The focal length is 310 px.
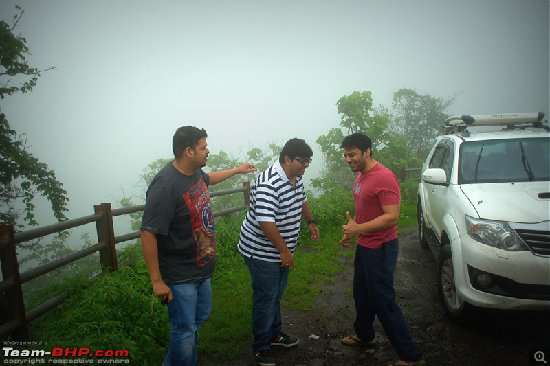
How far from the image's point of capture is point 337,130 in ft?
41.3

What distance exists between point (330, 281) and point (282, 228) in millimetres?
2533

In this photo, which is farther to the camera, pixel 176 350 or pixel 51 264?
pixel 51 264

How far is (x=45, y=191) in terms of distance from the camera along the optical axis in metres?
7.44

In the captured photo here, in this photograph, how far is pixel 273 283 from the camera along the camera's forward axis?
2.76 m

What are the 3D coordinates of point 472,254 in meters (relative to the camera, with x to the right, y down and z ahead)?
(1.86, 0.67, 2.87)

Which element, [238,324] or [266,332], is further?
[238,324]

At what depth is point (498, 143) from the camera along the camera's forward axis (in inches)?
158

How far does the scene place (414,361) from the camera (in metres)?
2.59

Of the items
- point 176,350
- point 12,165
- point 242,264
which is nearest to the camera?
point 176,350

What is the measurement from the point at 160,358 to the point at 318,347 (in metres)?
1.59

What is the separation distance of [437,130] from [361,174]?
22.2 m

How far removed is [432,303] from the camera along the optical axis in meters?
3.96

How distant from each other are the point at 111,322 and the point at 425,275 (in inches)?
175

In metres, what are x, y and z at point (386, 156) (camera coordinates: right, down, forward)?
(4.54, -1.10, 12.48)

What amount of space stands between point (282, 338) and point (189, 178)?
202 cm

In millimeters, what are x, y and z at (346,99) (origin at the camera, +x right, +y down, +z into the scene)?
(2862, -3374, 12273)

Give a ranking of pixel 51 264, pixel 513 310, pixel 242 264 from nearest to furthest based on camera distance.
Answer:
pixel 513 310 < pixel 51 264 < pixel 242 264

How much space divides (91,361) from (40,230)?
171cm

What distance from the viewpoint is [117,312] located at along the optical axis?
2920mm

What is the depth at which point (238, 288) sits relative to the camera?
4.58m

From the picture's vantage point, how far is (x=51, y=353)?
2.05 m
